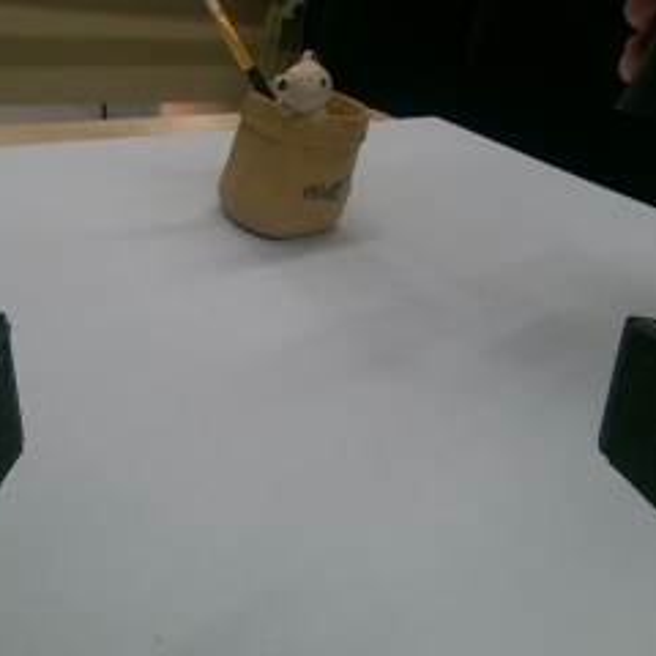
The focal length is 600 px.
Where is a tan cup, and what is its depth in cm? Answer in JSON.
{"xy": [285, 179], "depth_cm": 34.5}
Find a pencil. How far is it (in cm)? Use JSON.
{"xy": [239, 50], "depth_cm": 33.3}
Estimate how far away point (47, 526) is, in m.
0.179
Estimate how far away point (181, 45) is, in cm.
174.0
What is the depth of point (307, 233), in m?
0.373
